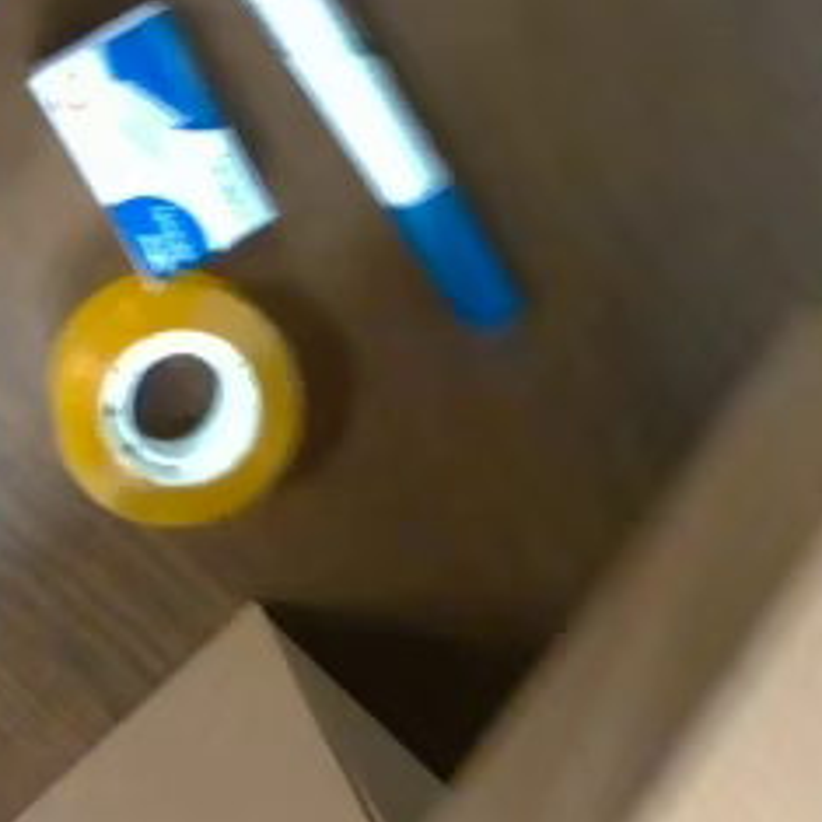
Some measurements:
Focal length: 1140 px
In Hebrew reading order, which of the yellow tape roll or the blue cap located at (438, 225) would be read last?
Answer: the yellow tape roll
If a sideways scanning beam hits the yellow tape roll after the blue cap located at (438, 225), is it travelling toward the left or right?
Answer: left
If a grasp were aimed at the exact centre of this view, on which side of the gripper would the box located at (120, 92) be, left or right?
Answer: left
